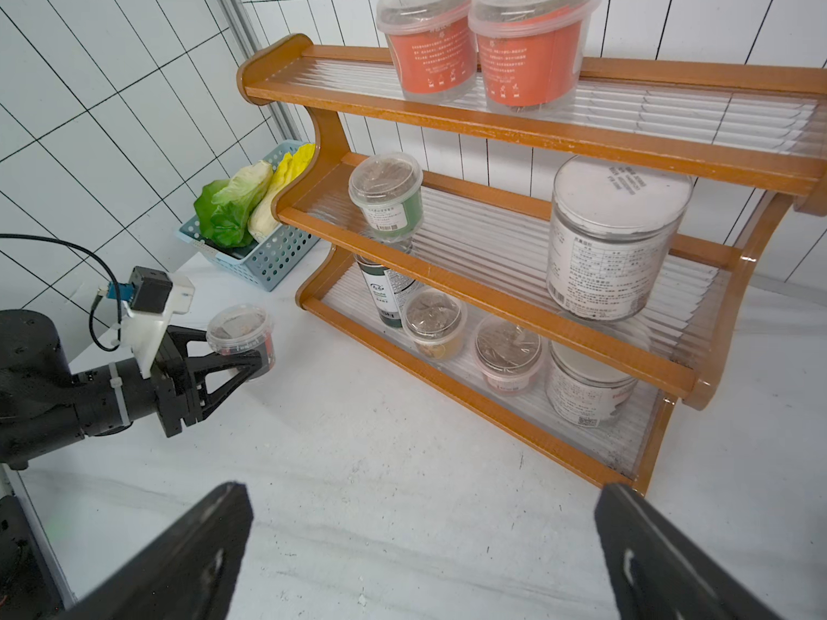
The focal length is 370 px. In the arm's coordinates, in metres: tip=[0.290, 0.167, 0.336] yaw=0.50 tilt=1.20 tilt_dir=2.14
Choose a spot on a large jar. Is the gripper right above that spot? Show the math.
Large jar: pixel (620, 206)
Spot straight below the gripper: (483, 605)
Offset right in the image ≈ 0.119 m
Offset up in the image ≈ 0.173 m
Image right, in the arm's axes = (cos(yaw), sin(yaw)) = (cos(0.50), sin(0.50)) = (0.878, 0.479)
Image up, in the arm's axes = (-sin(yaw), cos(yaw)) = (-0.479, 0.878)
Move = offset right × image right + offset up × image up = 0.119 × (0.878, 0.479) + 0.173 × (-0.479, 0.878) = (0.022, 0.209) m
Target = tip + move = (0.290, 0.167) + (0.022, 0.209) = (0.312, 0.376) m
Distance to move = √(0.022² + 0.209²) = 0.210 m
Lined up (within 0.02 m)? 0.210 ≥ 0.02, so no
